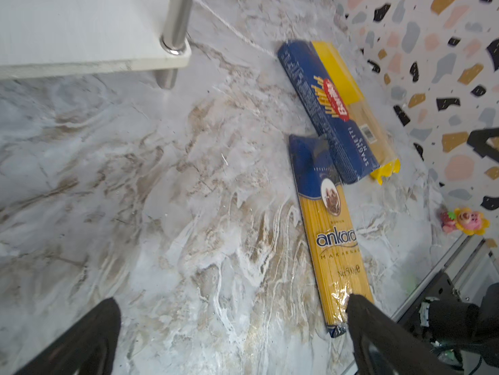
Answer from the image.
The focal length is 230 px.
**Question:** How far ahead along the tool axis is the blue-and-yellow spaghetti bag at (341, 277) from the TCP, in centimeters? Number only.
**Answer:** 16.4

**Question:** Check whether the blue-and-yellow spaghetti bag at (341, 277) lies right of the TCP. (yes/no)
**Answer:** yes

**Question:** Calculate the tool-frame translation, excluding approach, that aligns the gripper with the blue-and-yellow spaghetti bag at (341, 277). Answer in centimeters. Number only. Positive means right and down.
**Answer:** 15.0, 16.4

